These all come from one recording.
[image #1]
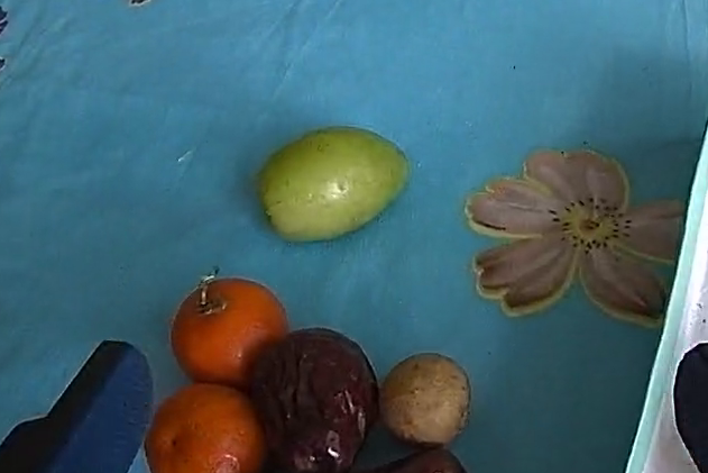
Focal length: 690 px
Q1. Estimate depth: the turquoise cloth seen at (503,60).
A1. 287 mm

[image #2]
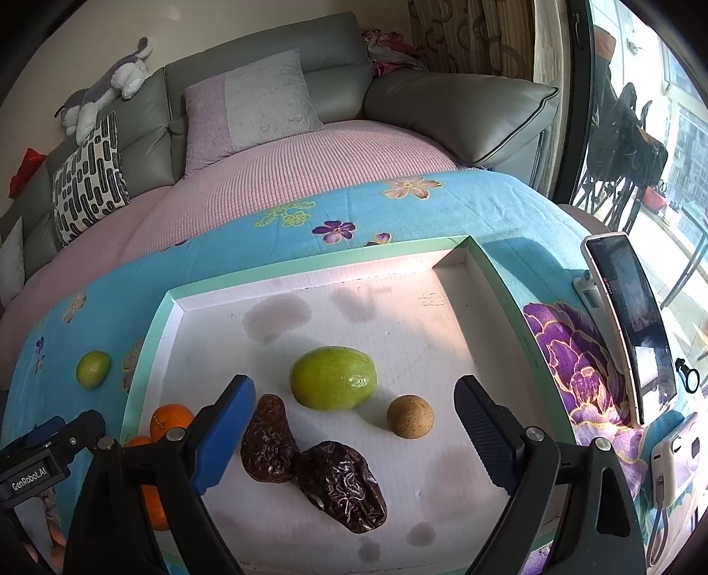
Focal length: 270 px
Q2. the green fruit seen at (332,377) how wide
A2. 50 mm

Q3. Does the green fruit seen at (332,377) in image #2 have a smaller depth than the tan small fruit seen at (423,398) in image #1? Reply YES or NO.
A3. YES

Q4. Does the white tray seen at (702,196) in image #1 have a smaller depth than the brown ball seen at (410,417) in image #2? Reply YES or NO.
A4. NO

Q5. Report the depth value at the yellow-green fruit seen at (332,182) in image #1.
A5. 220 mm

